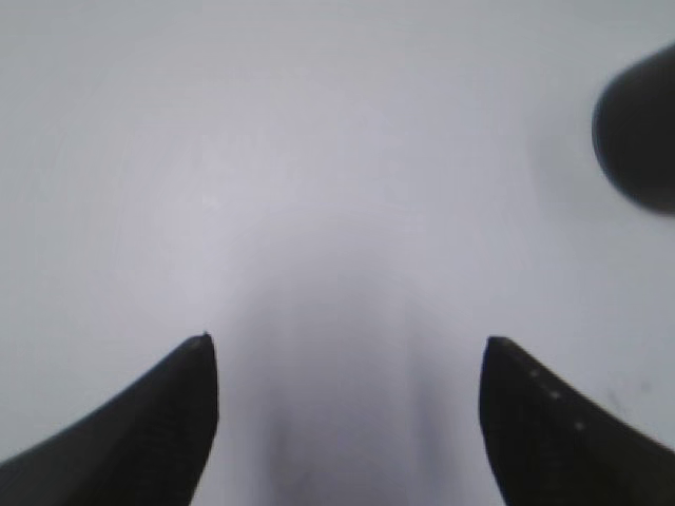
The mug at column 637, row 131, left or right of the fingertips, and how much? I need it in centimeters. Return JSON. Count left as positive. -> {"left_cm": -14.1}
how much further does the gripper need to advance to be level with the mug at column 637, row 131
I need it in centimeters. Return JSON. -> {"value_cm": 15.5}
